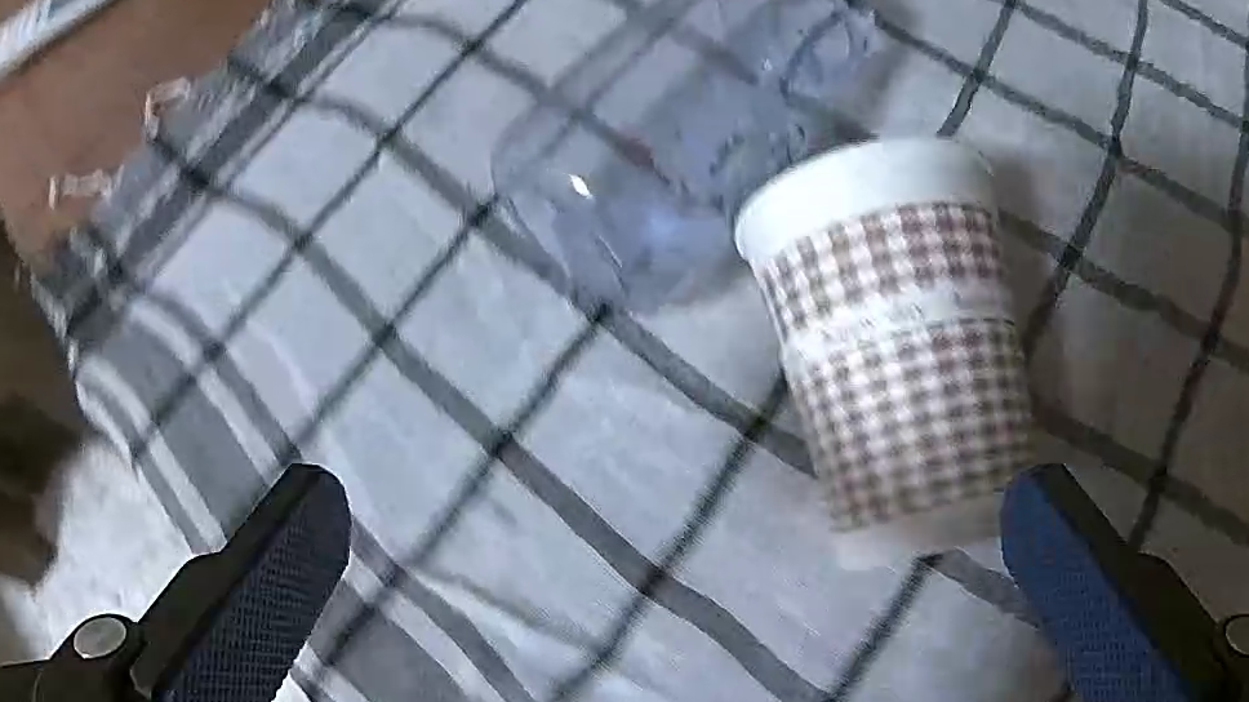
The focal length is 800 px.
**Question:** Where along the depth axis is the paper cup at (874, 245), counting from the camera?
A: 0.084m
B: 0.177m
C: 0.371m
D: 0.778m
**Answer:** B: 0.177m

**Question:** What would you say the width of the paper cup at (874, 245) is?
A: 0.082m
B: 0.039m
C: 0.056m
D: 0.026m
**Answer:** C: 0.056m

